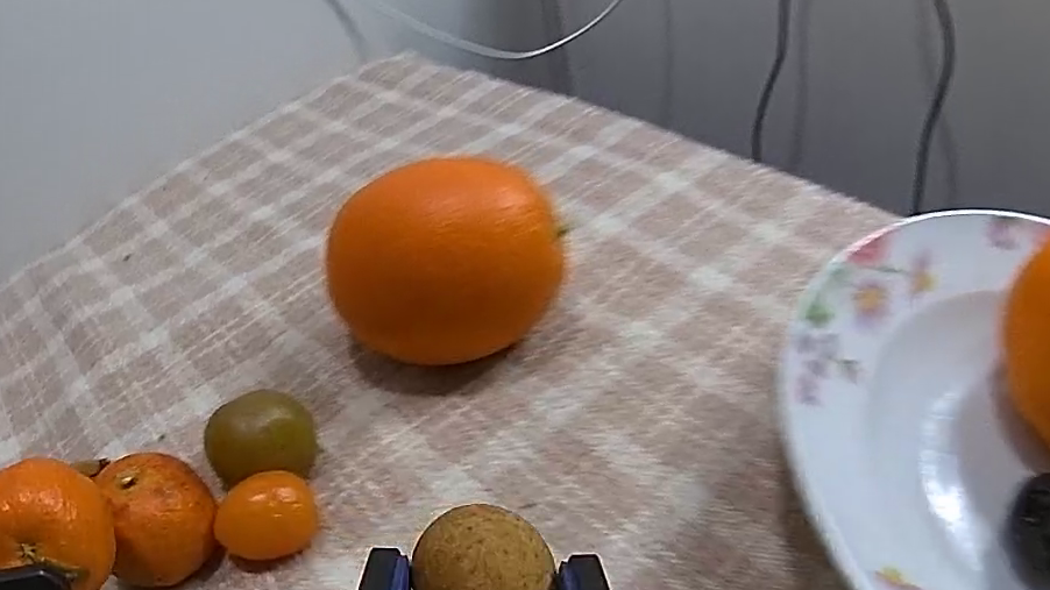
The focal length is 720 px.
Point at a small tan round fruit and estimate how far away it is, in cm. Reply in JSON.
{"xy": [480, 559], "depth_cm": 11.4}
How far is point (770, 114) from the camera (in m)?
0.448
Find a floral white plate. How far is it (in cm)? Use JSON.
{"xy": [913, 459], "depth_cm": 16.2}
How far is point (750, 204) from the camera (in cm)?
26.0
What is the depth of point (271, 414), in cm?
19.8
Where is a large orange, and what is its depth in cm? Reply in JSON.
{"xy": [447, 264], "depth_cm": 19.5}
